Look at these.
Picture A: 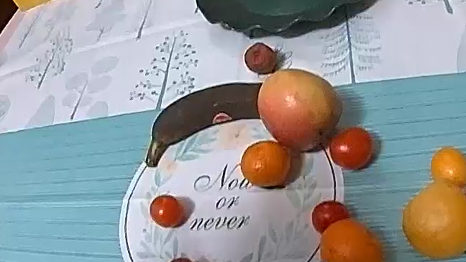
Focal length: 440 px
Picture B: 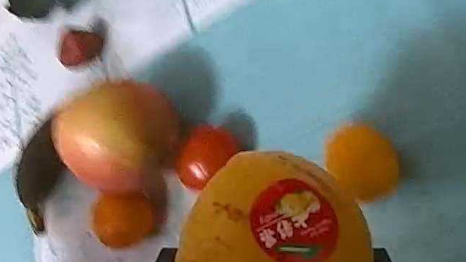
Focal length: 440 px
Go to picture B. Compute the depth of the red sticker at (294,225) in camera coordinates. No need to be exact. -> 0.09 m, roughly.
